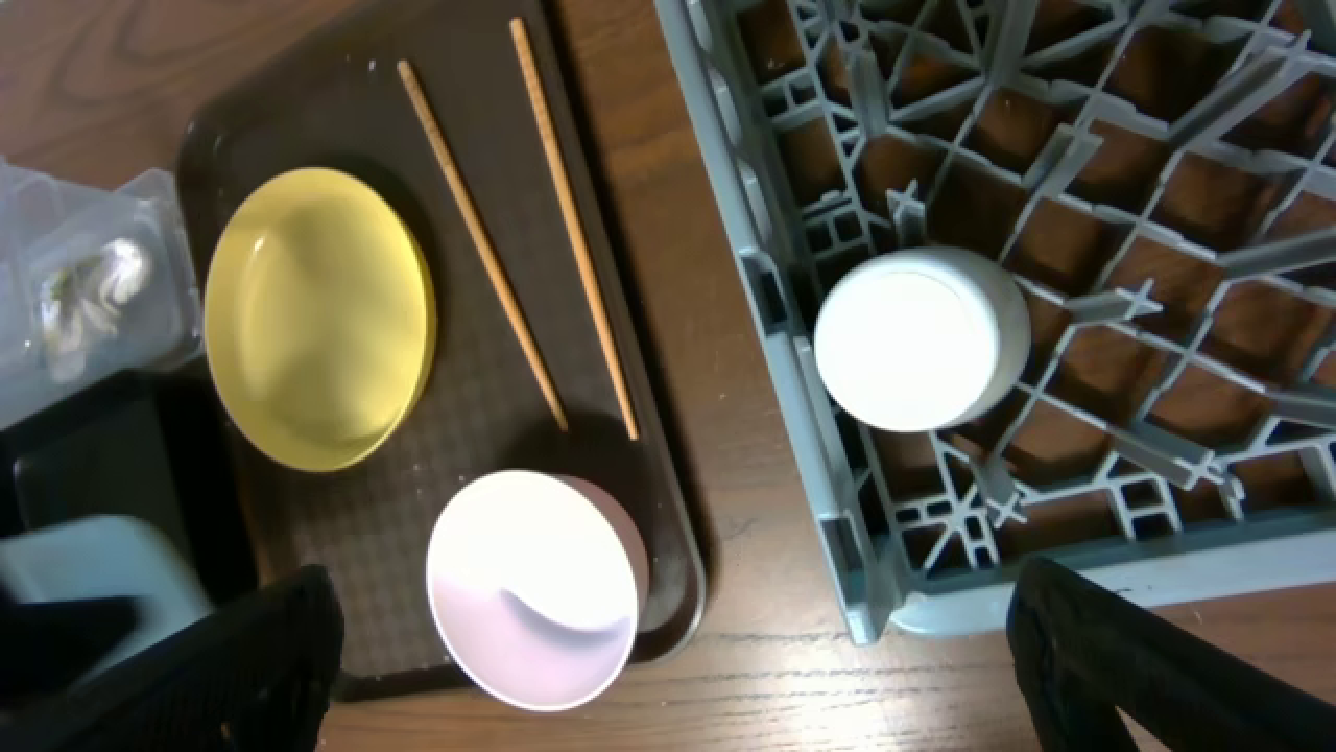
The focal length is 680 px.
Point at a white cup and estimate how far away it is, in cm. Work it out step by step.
Position in the image: (917, 341)
Edges: (921, 247), (921, 431)
Apparent span = 431 - 247 = 184 px
True span: about 5.8 cm
Depth = focal length * true span / apparent span = 680 * 5.8 / 184 = 21.4 cm
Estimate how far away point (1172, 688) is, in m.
0.066
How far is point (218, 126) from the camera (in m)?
0.458
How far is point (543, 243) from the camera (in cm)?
37.3
